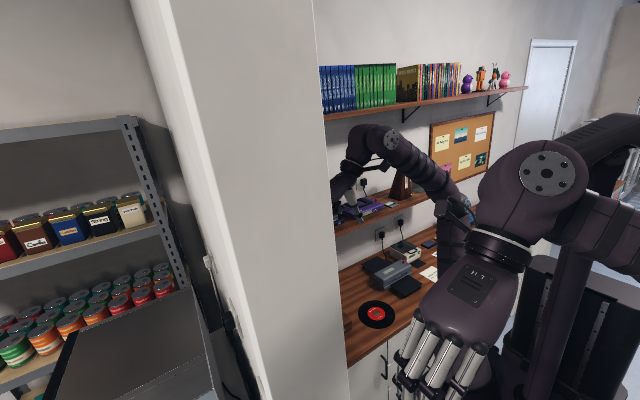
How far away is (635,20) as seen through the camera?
2.66 metres

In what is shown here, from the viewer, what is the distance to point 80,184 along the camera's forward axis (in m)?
1.24

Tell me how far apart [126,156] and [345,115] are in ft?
3.67

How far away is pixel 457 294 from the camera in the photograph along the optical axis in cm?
27.1

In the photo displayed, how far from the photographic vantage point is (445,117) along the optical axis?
1.72 meters

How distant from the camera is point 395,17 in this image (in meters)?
1.31

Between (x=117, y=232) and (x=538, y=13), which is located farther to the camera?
(x=538, y=13)

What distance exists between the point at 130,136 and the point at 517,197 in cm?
113.8

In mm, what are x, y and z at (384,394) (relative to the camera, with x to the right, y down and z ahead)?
(312, 941, 1248)

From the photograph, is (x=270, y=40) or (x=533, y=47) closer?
(x=270, y=40)

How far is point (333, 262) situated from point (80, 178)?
4.866 ft

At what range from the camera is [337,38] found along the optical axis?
1181mm

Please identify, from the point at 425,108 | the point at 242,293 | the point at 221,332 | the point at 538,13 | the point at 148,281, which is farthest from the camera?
the point at 538,13

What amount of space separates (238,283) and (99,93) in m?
1.41

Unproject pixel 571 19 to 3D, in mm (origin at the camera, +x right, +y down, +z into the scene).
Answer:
(2215, -1590, 2271)

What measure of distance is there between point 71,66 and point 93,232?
0.75m

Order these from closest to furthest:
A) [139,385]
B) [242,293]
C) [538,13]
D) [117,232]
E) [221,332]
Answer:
[242,293], [139,385], [117,232], [221,332], [538,13]

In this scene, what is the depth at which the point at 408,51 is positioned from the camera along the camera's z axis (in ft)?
4.64

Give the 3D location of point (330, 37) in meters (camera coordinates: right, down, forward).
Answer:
(0.047, -0.732, 1.162)

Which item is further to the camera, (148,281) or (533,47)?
(533,47)

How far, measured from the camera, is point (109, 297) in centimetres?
118.8

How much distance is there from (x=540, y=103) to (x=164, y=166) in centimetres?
313.4

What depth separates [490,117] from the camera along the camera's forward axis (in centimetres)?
198.6
